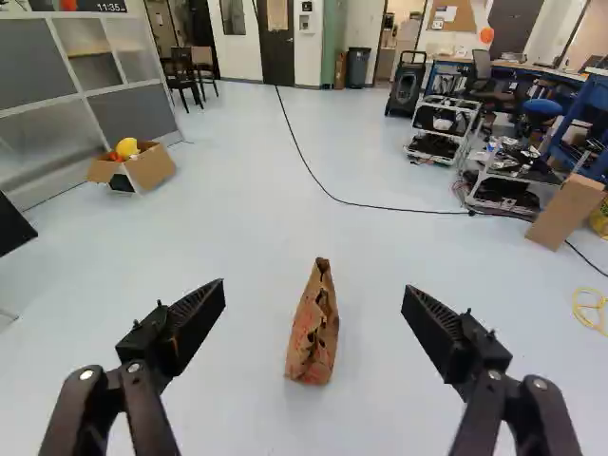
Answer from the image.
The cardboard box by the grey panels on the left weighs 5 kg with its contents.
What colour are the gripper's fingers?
Black
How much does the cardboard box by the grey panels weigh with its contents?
It weighs 5 kg with its contents.
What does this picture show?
A robot gripper's two fingers are on either side of a crumpled brown paper object on the floor of a large workroom with carts, desks, chairs and a cardboard box.
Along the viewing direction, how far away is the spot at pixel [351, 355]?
0.96 m
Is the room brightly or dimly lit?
Brightly lit
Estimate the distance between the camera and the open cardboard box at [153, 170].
1.91 m
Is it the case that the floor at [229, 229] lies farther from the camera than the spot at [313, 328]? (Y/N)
Y
